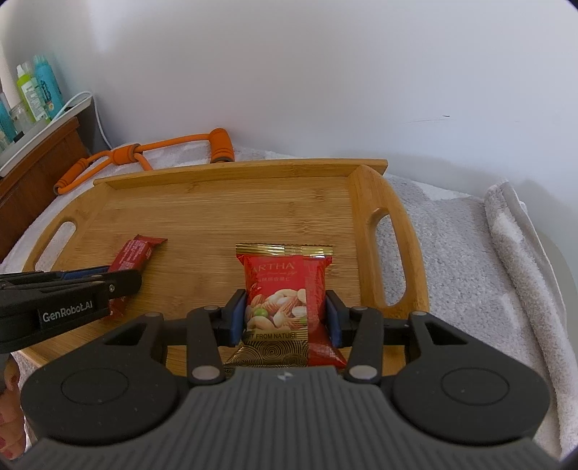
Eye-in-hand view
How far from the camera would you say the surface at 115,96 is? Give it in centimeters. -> 44.0
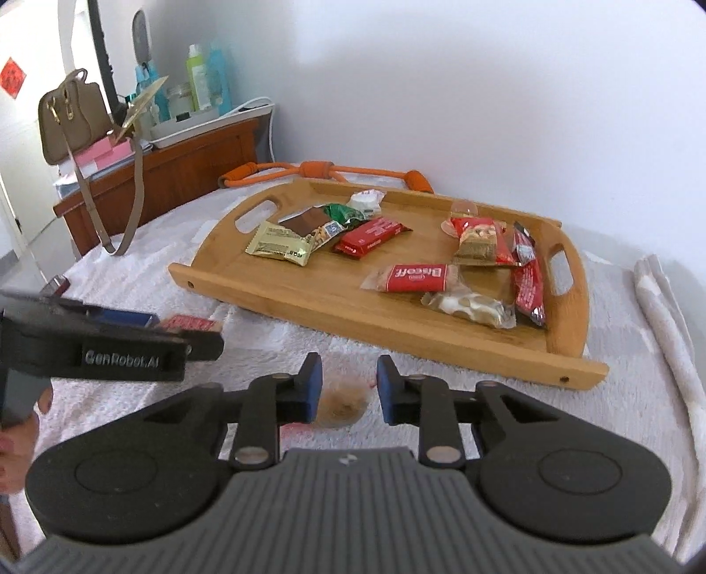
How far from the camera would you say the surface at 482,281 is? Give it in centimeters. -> 28.1
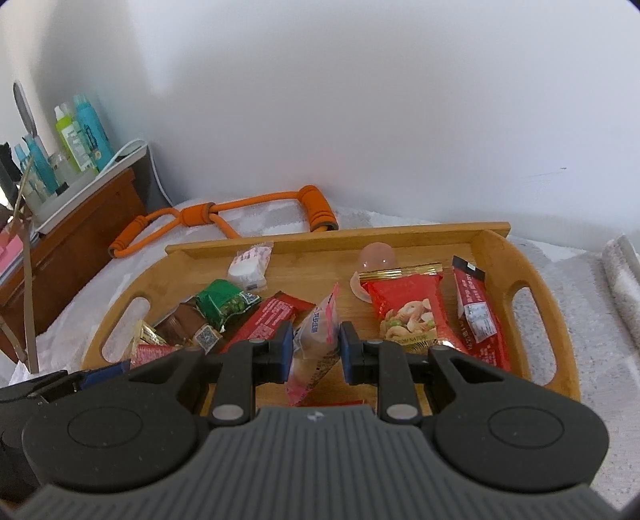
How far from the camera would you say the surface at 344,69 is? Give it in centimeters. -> 27.5
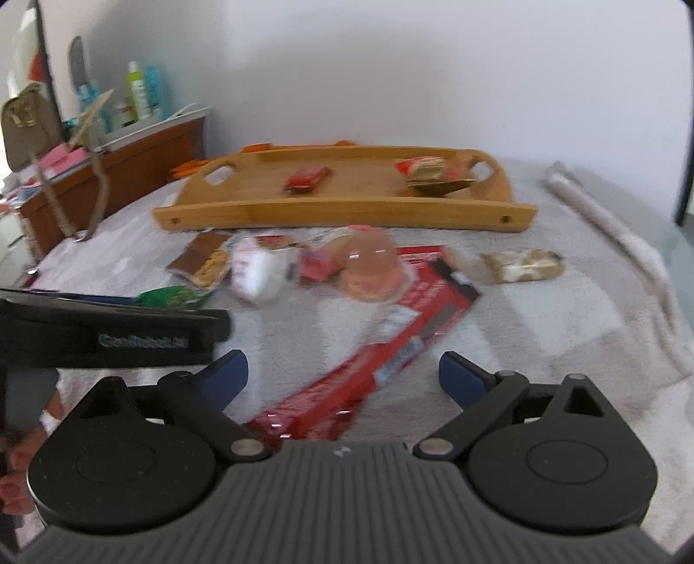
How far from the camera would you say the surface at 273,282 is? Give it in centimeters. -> 19.1
